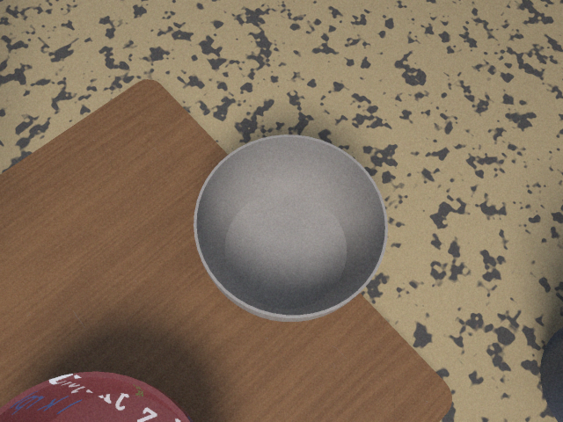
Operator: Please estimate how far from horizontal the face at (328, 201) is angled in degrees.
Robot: 61
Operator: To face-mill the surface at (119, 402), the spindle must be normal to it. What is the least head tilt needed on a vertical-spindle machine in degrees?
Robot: 0
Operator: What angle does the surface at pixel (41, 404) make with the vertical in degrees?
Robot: 6
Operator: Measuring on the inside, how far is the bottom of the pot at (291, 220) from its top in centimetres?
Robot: 5.2
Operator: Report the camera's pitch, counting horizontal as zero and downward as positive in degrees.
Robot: 69
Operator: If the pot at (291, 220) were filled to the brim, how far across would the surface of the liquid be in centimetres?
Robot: 10.2
